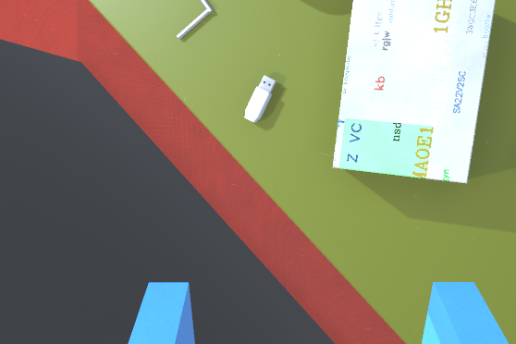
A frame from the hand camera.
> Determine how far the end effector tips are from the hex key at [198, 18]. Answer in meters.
approx. 0.402 metres
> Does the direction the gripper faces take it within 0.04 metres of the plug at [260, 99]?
no
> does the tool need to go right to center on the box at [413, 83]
yes
